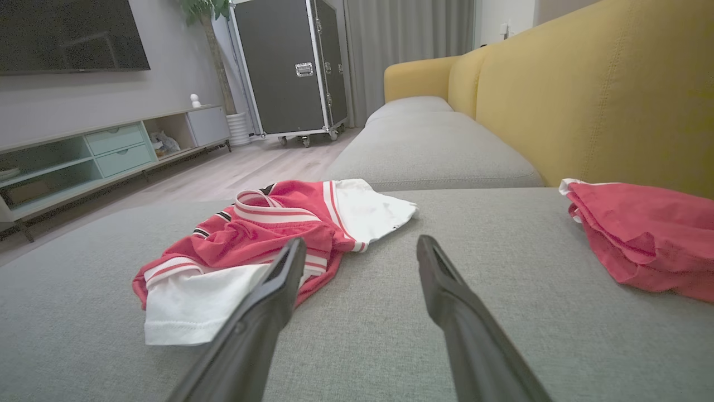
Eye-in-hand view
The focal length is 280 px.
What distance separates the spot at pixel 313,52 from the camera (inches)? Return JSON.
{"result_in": 94.1}
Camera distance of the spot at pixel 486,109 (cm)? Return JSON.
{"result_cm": 127.0}
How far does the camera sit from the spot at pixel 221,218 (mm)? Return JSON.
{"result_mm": 297}
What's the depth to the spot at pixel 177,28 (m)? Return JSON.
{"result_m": 2.703}
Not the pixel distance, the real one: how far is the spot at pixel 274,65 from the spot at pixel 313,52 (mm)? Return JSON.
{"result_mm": 395}
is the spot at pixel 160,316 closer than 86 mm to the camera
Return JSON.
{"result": false}
